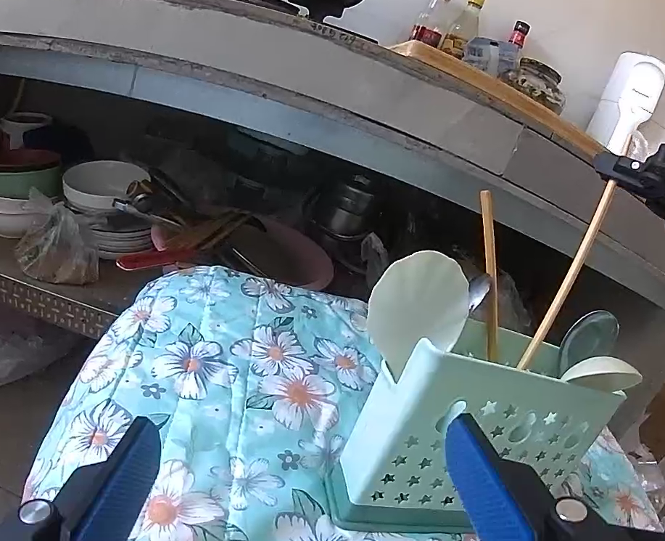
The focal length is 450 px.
Operator: Where in the image can you see a flowered cloth? It may not be in the frame, in which case answer "not visible".
Robot: (244, 500)
Operator: Looking at this photo, what's the depth of the spot at pixel (534, 51)?
Robot: around 83.9 cm
Operator: Is the distance from the camera to the spot at pixel (167, 229) greater than the distance to the spot at pixel (208, 96)? (yes/no)
Robot: yes
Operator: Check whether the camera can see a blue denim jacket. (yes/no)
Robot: no
Operator: Please give distance of the spot at pixel (188, 313) from the pale scoop located at (418, 300). It may not be in the frame, in which case answer "not visible".
Robot: around 22.5 cm
